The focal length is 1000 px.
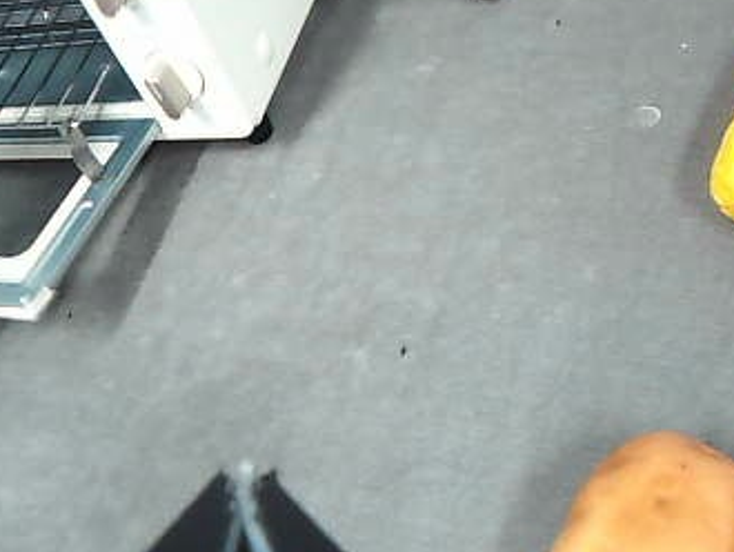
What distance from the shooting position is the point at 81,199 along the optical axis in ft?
1.876

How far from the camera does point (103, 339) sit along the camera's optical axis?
22.33 inches

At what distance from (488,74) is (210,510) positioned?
51.8cm

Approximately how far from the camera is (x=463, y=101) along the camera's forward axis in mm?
596

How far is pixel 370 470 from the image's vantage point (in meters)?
0.464

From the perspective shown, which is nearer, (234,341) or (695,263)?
(695,263)

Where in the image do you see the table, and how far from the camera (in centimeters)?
(412, 350), 49.9 centimeters

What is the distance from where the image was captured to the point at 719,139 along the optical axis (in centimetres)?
52.3

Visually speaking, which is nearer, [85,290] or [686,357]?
[686,357]

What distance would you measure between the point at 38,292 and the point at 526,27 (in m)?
0.325

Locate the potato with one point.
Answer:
(657,546)

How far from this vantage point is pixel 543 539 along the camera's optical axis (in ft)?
1.387

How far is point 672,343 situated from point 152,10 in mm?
307

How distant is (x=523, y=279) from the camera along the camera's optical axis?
50.6cm

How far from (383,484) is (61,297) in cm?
25.4

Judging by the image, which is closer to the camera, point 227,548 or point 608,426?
point 227,548

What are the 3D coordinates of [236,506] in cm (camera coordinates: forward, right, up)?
(11.4, -1.5, -2.7)

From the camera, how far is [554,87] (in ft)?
1.903

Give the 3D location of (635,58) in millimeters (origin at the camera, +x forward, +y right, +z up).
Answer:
(574, 145, 118)
